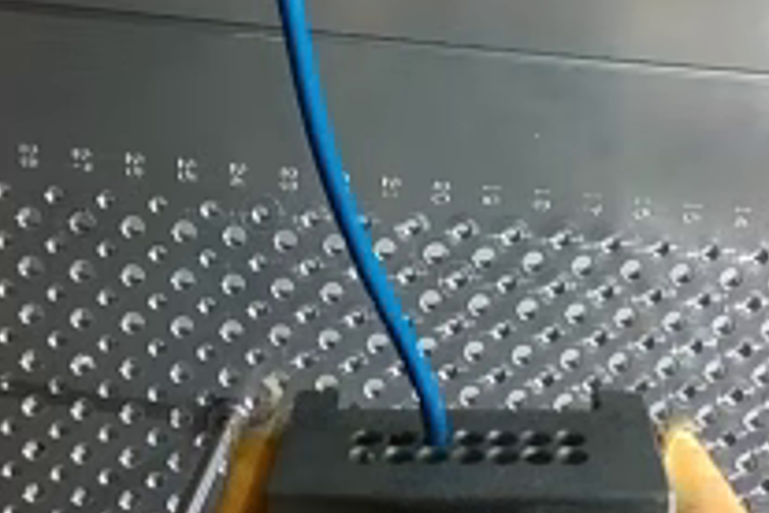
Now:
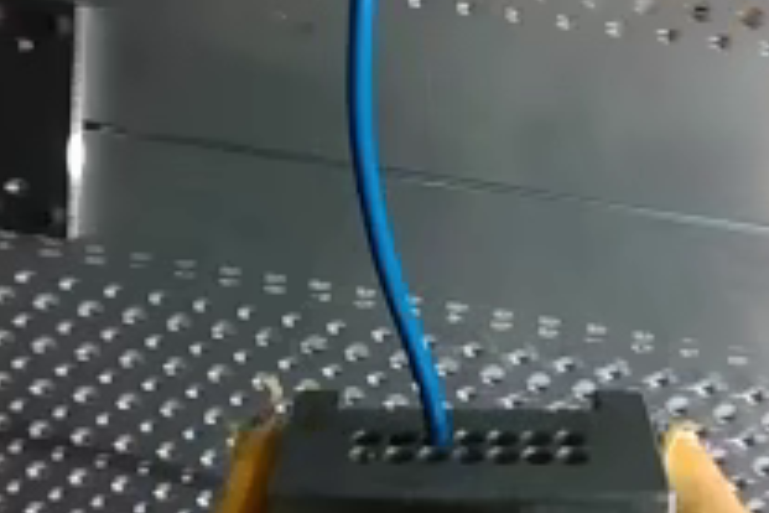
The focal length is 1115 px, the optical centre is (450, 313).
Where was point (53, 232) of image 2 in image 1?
out of view
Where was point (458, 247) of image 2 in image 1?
[232, 100]
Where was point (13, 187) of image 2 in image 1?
out of view
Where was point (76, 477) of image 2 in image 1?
out of view
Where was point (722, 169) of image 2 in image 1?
out of view
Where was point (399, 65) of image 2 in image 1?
out of view
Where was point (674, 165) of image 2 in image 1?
out of view
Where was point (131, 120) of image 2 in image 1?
out of view
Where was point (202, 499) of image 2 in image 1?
out of view
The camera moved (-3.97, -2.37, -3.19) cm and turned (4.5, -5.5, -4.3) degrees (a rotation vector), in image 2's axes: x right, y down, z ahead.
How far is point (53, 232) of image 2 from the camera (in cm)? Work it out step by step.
Same point in image 1: out of view, so can't triangulate
Estimated depth ≈ 48.2 cm
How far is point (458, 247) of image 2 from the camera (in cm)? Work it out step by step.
Same point in image 1: (232, 100)
Lens distortion: small
With the camera's turn undone = (232, 100) rotated by (-4.5, 5.5, 4.3) degrees = (356, 180)
Parallax in x = 356 - 458 = -102 px
Pixels from centre = 356 - 450 = -94 px
Depth = (focal length × move right - pixels from centre × move ahead) / parallax = (1115 × (-3.97) - (-94) × (-3.19)) / (-102) = (-4426.55 - 299.86) / (-102) = -4726.41 / (-102) = 46.3 cm
